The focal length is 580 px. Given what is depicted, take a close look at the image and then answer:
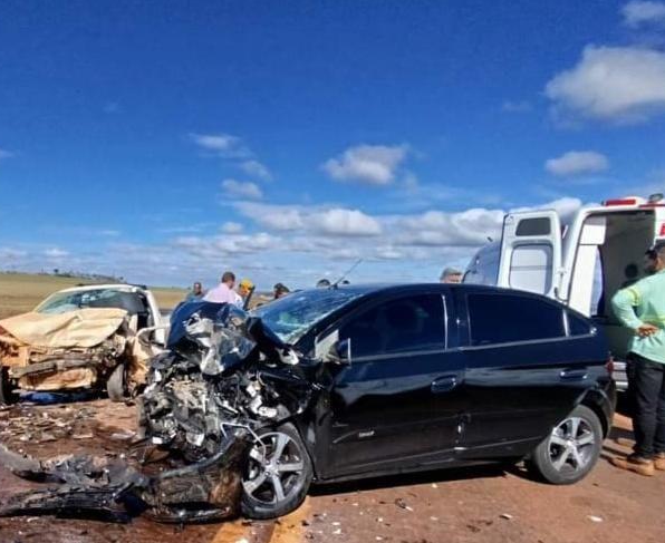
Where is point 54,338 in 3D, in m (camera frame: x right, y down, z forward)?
(-3.60, 0.87, 7.46)

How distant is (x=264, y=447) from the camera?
4.06m

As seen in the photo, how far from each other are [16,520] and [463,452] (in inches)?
128

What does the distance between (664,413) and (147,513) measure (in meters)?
4.76

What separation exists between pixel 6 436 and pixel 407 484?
4254mm

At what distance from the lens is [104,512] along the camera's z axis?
12.5 feet

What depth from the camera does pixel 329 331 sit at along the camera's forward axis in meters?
4.41

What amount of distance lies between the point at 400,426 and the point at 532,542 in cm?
116

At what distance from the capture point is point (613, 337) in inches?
362

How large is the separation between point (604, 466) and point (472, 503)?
6.74ft

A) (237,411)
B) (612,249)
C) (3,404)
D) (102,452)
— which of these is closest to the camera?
(237,411)

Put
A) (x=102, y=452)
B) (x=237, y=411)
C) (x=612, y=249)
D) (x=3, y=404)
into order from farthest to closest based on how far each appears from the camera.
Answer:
1. (x=612, y=249)
2. (x=3, y=404)
3. (x=102, y=452)
4. (x=237, y=411)

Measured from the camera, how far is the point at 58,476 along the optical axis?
4.22 m

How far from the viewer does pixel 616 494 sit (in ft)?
16.4

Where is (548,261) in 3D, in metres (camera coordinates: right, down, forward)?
(2.69, -0.12, 7.32)

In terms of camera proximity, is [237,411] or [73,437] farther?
[73,437]

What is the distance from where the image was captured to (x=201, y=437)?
4151 mm

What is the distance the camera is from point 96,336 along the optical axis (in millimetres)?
7640

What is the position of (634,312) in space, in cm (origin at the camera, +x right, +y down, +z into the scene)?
(294, 41, 573)

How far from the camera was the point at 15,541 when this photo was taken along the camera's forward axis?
3414 millimetres

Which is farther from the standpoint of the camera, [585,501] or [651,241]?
[651,241]

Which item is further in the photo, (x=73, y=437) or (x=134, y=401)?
(x=134, y=401)

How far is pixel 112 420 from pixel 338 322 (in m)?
3.89
